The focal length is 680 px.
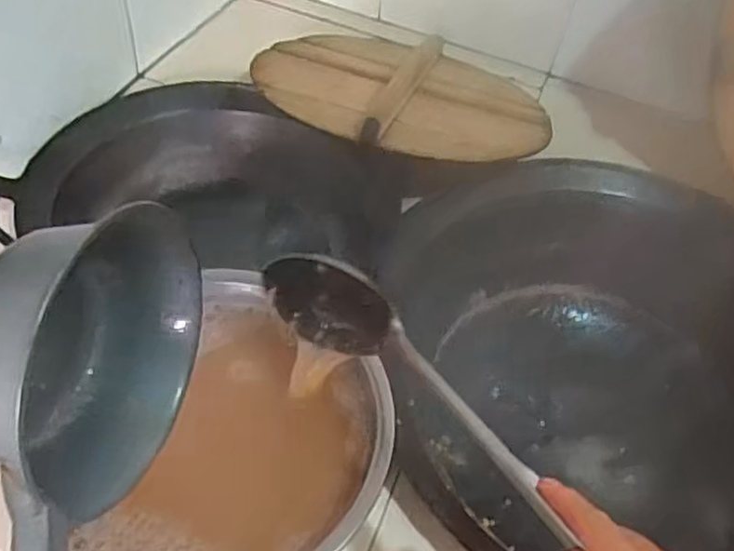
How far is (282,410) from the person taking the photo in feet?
1.94

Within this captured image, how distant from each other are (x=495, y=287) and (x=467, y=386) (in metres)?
0.15

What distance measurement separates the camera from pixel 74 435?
444mm

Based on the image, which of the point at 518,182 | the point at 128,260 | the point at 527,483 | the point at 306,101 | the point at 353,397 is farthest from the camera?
the point at 518,182

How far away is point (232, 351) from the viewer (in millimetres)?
595

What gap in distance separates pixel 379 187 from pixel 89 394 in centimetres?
44.5

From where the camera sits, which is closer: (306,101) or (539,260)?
(306,101)

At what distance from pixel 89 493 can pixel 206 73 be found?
0.70m

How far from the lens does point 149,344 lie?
1.568 feet

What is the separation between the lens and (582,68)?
1.04 metres

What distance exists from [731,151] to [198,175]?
28.07 inches

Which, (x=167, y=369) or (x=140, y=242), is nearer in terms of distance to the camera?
(x=140, y=242)

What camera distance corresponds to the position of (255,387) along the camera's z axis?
1.940 ft

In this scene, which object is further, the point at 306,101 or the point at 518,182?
the point at 518,182

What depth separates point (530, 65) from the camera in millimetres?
1103

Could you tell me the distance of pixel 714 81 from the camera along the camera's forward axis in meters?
0.85

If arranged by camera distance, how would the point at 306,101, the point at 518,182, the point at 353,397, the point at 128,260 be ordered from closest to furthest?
the point at 128,260 → the point at 353,397 → the point at 306,101 → the point at 518,182

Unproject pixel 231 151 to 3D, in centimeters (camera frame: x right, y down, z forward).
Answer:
(-18.7, -17.2, 94.3)

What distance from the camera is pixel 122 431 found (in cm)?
45.5

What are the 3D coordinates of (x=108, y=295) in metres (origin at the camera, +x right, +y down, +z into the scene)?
(-0.177, 0.014, 0.471)

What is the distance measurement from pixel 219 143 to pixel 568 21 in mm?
568

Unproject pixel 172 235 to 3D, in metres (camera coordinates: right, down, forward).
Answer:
(-0.123, -0.026, 0.436)

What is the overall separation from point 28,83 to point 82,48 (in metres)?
0.10
